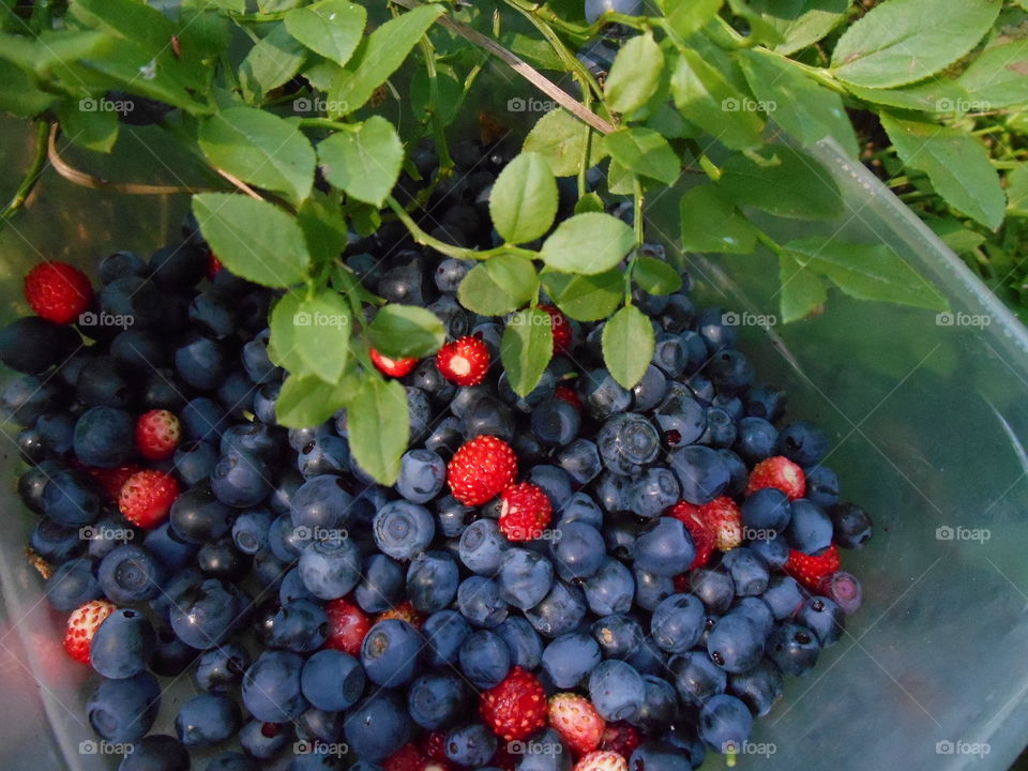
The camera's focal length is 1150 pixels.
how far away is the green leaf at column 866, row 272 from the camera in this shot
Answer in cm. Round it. 16 centimeters.
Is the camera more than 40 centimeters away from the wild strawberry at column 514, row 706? Nope.
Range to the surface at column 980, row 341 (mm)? 207 millimeters.
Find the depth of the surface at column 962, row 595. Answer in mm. 208 millimeters.
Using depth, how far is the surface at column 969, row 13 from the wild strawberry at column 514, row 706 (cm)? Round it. 13 centimeters.
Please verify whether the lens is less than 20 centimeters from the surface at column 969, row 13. Yep.
